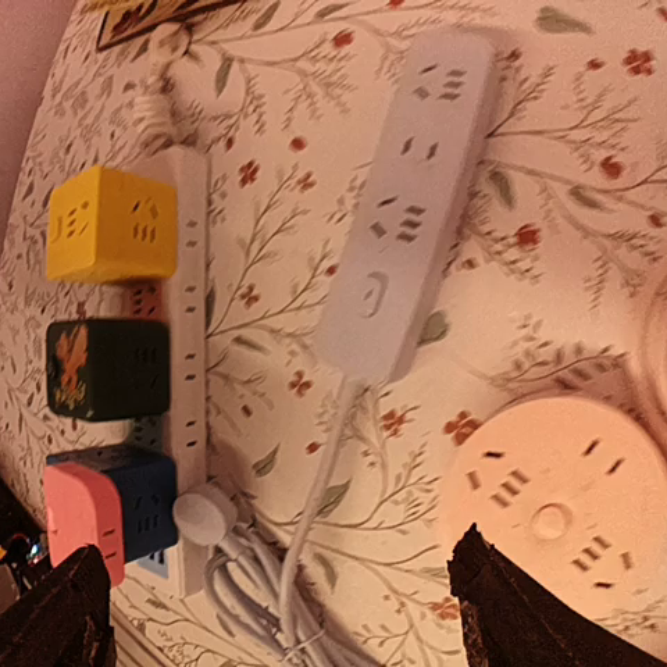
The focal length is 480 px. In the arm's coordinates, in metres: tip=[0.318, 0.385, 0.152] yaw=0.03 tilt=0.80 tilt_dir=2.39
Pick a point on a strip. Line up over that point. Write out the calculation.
Strip: pixel (186, 348)
Going straight down, the gripper lands at: (440, 471)
Gap right in the picture ≈ -0.156 m
Gap up in the picture ≈ 0.061 m
Picture right, in the arm's axes = (cos(yaw), sin(yaw)) = (cos(0.03), sin(0.03)) = (1.000, 0.030)
Picture up, in the arm's axes = (-sin(yaw), cos(yaw)) = (-0.030, 1.000)
Move = gap right × picture right + gap up × picture up = -0.156 × (1.000, 0.030) + 0.061 × (-0.030, 1.000) = (-0.158, 0.056) m
New position = tip + move = (0.318, 0.385) + (-0.158, 0.056) = (0.160, 0.441) m
Distance to move = √((-0.158)² + 0.056²) = 0.168 m
Already lined up (within 0.02 m)? 0.168 ≥ 0.02, so no
